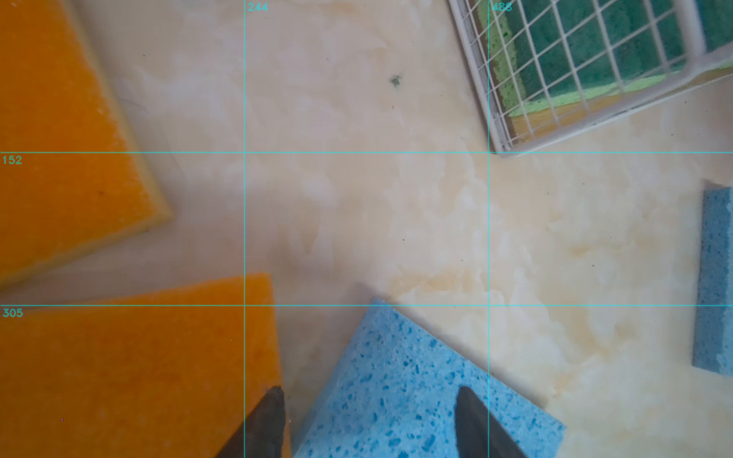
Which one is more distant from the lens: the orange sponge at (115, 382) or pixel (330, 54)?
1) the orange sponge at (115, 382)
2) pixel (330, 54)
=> 2
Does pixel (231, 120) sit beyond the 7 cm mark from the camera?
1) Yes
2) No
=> 1
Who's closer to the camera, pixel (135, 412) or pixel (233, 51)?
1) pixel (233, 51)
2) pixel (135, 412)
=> 2
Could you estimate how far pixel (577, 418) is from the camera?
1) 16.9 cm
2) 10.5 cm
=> 1
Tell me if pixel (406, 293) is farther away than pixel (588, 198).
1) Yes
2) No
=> 2
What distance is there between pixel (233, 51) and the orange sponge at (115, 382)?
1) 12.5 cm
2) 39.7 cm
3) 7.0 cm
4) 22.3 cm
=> 1
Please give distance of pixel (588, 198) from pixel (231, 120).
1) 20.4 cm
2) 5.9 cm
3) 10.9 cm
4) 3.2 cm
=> 1
